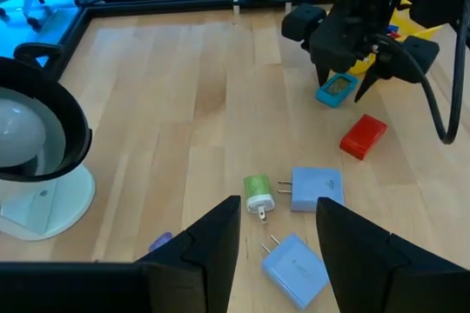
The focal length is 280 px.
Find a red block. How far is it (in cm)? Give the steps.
Pixel: (359, 139)
Endpoints: (352, 127), (373, 144)
Size in pixels = sqrt((373 - 352)**2 + (144 - 127)**2) = 27 px
Physical size ~ 3.4 cm
Distance = focal length * physical size / size in pixels = 280 * 3.4 / 27 = 35.3 cm
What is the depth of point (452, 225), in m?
0.305
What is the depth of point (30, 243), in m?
0.313
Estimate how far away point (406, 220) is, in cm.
31.1
